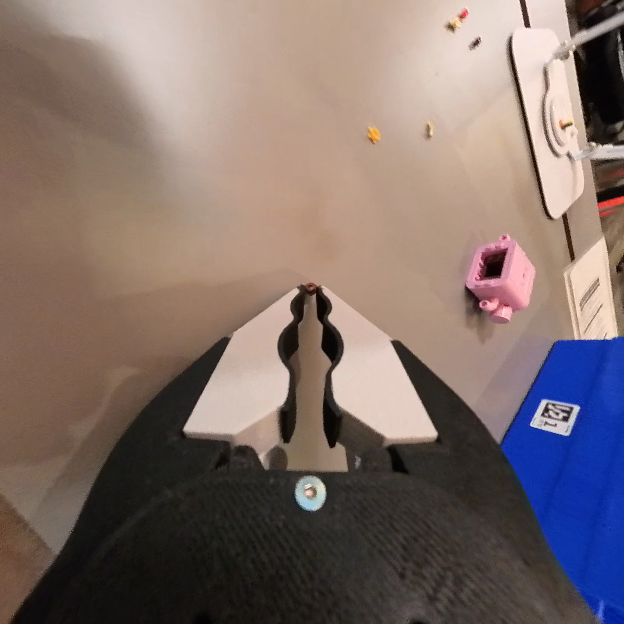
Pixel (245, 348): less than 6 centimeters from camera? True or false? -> False.
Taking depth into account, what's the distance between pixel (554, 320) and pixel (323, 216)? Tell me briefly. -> 37.9 centimeters or so.
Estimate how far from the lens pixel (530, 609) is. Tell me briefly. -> Around 3.8 centimeters.
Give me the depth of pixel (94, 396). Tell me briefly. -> Its depth is about 10.8 centimeters.
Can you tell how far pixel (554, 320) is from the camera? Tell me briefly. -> Roughly 35.5 centimeters.
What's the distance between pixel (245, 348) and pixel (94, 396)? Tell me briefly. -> About 7.2 centimeters, straight-line.
